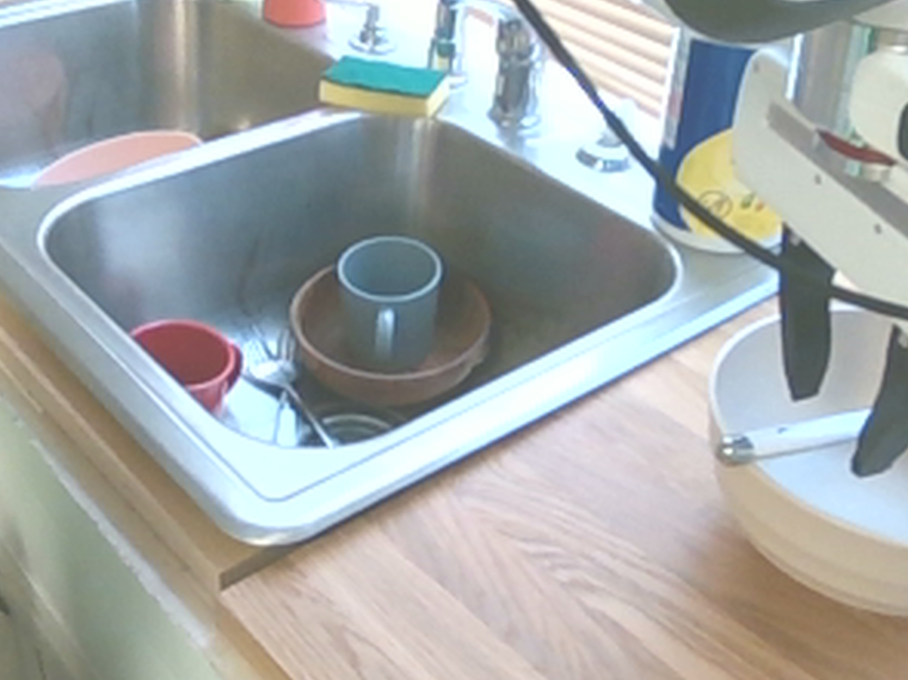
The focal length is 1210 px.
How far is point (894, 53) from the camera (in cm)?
43.5
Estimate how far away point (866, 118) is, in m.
0.45
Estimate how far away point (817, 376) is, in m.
0.61
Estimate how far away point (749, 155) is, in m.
0.58
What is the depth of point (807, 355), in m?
0.60
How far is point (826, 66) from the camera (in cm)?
45.9
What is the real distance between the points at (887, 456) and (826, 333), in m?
0.08
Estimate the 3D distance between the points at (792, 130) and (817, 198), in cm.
3.5
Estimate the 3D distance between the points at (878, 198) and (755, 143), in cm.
9.2
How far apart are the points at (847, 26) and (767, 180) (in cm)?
13.2
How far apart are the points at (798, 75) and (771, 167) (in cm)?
8.8
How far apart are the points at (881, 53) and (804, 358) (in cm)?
19.9
